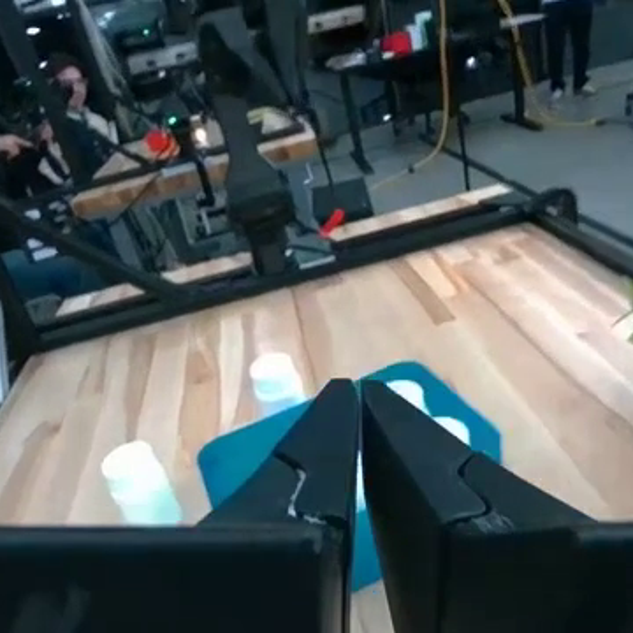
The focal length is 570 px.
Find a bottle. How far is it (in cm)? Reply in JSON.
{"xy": [138, 484], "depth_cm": 41.4}
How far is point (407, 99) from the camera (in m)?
4.20
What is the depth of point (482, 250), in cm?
76.3
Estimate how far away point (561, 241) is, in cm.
73.4
